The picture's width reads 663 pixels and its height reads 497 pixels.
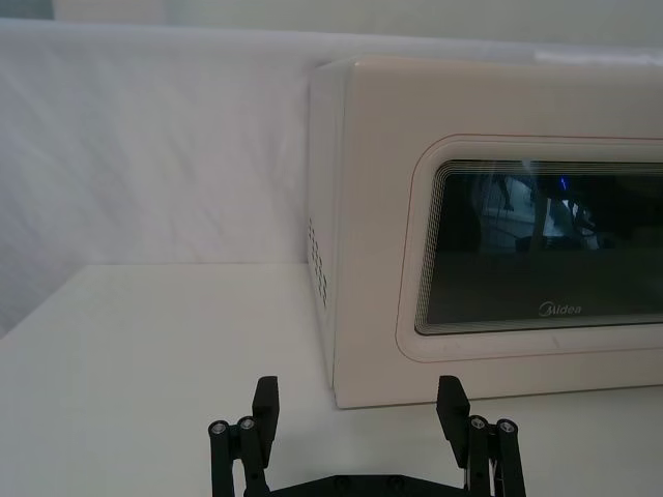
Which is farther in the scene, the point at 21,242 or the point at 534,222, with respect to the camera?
the point at 21,242

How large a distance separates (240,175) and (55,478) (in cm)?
35.7

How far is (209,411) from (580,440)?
272 mm

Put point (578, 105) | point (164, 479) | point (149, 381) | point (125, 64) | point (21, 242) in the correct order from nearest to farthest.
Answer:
point (578, 105), point (164, 479), point (149, 381), point (125, 64), point (21, 242)

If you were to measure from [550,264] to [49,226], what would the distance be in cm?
56.0

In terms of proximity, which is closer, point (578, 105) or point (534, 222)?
point (578, 105)

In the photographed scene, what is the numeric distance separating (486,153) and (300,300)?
0.295m

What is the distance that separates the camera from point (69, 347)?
374 millimetres

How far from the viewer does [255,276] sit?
52.3 centimetres

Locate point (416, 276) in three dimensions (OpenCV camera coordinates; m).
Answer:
(0.052, 0.018, 0.265)

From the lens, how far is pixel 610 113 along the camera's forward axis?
0.234 m

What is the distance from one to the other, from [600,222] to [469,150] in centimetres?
11.5

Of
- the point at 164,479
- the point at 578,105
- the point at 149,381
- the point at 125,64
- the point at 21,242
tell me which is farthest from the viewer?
the point at 21,242

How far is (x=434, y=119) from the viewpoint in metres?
0.224

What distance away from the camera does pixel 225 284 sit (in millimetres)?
502

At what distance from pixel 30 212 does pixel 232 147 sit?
0.263 meters

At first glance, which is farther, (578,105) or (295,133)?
(295,133)

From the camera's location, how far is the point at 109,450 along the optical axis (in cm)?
27.6

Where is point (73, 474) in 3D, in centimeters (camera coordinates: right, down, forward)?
(-16.7, 14.4, 25.9)

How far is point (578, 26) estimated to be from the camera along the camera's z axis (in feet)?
2.001

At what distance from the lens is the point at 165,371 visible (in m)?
0.351

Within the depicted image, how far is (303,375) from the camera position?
35.7cm

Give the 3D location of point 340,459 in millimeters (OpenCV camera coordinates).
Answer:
(3, 142, 276)
